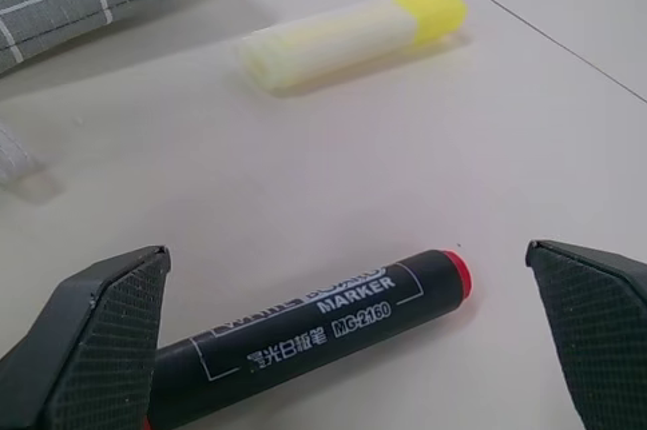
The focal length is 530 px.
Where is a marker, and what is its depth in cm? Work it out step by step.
Location: (305, 331)
Opposite edges: (284, 303), (312, 369)
Span in the image = √((312 - 284)² + (369 - 303)²) = 72 px
Actual span ≈ 1.8 cm
Depth = focal length × actual span / span in the image = 530 × 1.8 / 72 = 13.2 cm
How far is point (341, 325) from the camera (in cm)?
13.4
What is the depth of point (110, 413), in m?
0.07
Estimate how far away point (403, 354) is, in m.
0.15
